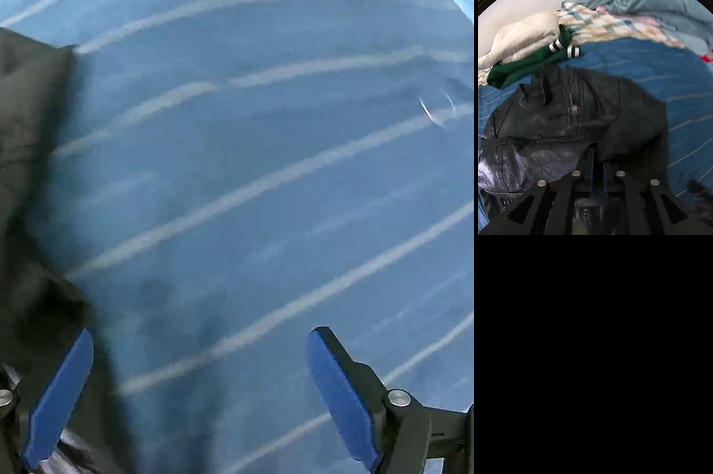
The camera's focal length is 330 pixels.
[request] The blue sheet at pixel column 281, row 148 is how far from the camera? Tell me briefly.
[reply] That's 179 millimetres.
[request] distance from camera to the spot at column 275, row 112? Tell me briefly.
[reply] Looks like 180 millimetres.
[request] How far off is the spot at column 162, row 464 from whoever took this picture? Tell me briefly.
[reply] I'd estimate 152 millimetres.
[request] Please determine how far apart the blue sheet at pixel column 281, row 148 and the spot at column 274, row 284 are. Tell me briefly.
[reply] About 75 millimetres, straight-line.
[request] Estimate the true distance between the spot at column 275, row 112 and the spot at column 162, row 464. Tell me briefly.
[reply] Looks like 214 millimetres.
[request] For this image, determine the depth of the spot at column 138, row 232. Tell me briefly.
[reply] 161 millimetres, roughly.
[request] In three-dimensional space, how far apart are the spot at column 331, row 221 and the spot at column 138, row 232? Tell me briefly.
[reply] Roughly 105 millimetres.
